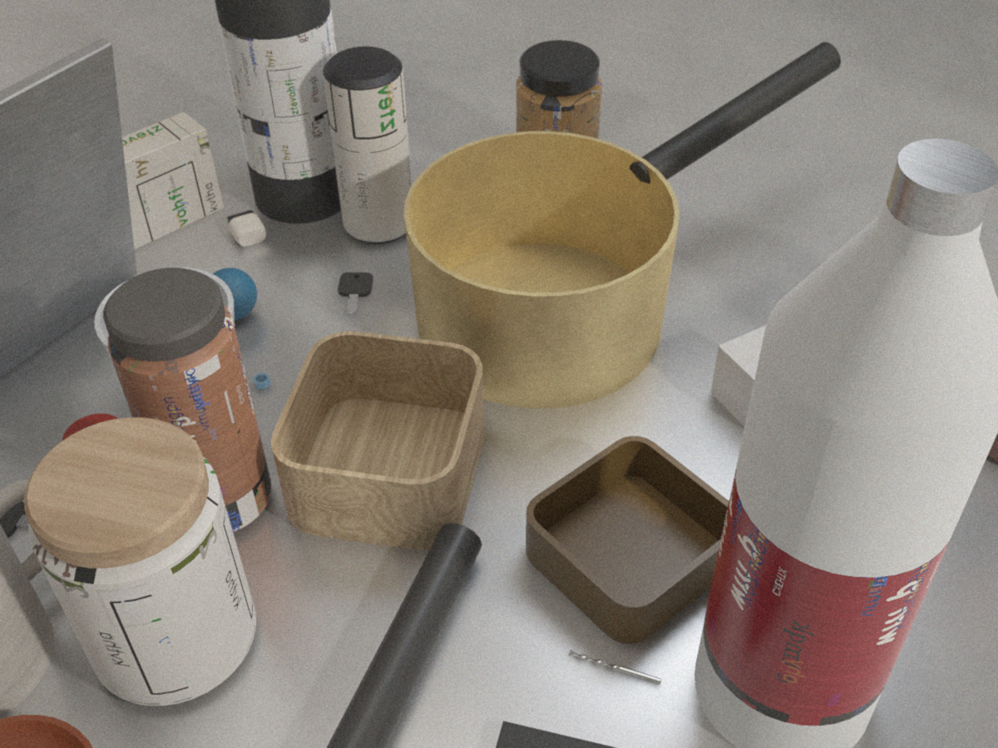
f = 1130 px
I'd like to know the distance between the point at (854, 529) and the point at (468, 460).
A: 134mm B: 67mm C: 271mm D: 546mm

C

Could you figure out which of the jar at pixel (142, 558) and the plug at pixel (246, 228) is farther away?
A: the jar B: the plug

B

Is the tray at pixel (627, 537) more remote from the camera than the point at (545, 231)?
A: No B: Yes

A

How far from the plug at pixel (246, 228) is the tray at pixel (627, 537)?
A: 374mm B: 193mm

A

